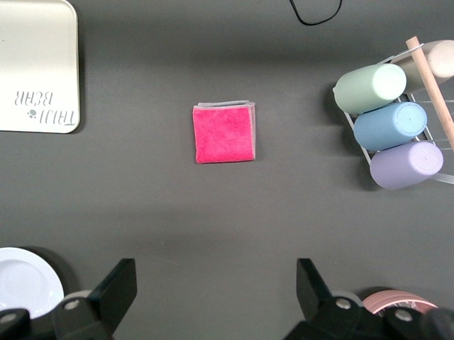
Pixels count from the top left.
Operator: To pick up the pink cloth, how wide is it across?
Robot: around 122 mm
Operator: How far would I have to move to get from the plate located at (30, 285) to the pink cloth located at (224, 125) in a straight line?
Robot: around 577 mm
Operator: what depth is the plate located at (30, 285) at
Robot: around 628 mm
